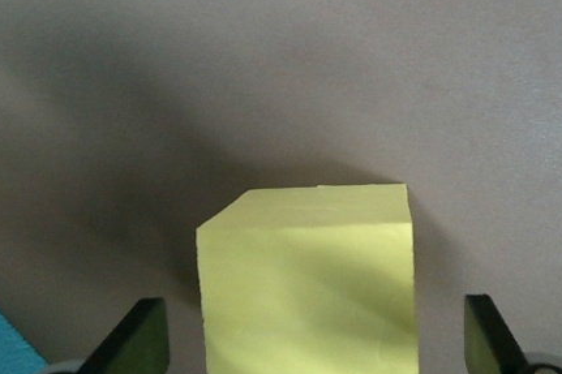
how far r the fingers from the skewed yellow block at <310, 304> 18 mm
